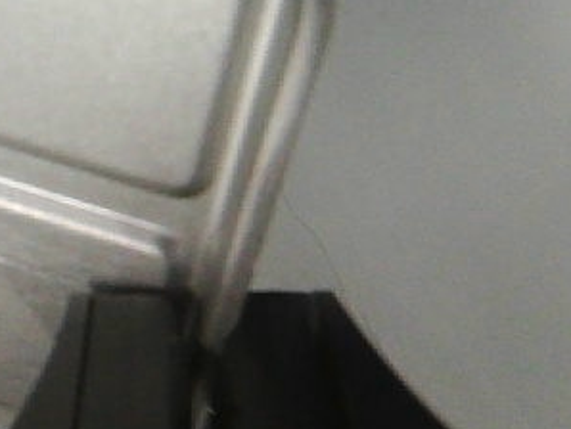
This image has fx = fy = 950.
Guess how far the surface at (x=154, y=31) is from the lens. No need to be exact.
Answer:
approx. 4 inches
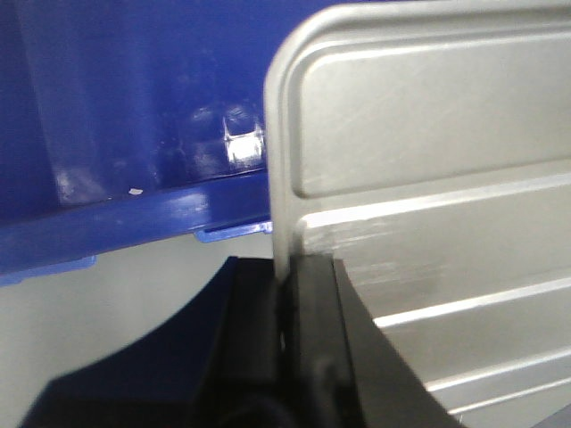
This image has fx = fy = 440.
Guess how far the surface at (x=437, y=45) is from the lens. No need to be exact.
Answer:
approx. 4 inches
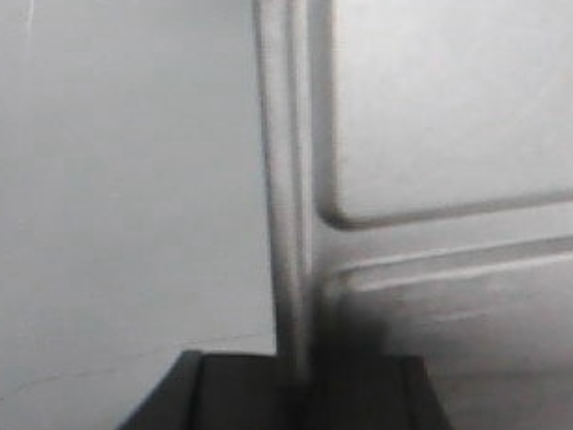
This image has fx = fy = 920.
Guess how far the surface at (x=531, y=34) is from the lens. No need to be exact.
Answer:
approx. 5 inches
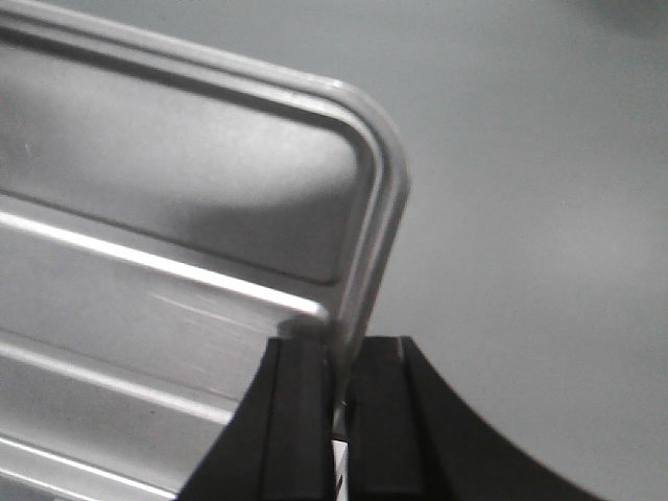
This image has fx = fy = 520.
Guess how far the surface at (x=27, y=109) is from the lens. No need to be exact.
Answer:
approx. 5 inches
